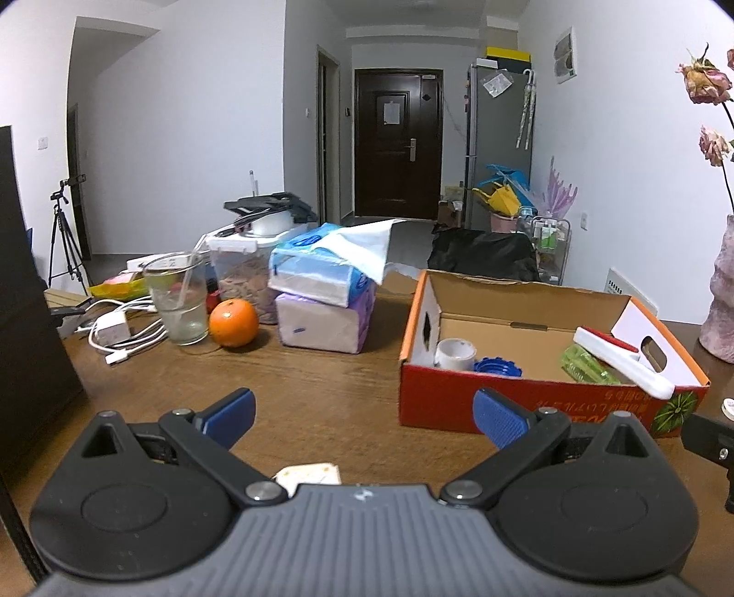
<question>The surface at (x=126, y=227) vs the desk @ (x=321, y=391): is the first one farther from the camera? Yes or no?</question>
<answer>Yes</answer>
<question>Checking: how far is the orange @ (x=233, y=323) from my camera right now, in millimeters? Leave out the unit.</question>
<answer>389</answer>
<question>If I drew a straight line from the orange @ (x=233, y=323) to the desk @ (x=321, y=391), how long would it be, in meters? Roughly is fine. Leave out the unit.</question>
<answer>0.14</answer>
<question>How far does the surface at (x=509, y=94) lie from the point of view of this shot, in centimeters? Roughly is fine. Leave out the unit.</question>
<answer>227</answer>
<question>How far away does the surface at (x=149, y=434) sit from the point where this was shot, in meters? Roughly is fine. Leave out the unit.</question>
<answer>0.08</answer>
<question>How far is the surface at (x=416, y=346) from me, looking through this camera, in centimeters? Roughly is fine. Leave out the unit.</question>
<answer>31</answer>
